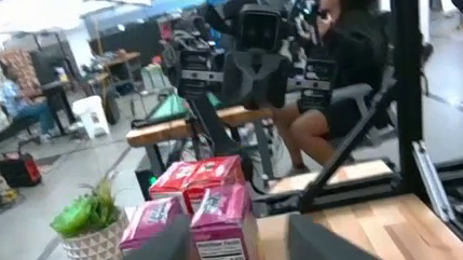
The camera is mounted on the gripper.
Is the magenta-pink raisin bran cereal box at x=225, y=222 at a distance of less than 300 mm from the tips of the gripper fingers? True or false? true
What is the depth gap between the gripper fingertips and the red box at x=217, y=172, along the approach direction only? ~255 mm
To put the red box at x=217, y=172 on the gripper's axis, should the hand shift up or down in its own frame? down
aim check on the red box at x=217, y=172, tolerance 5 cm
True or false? false
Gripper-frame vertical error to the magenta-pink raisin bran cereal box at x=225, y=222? down 79 mm
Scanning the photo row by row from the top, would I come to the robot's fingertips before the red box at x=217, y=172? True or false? false
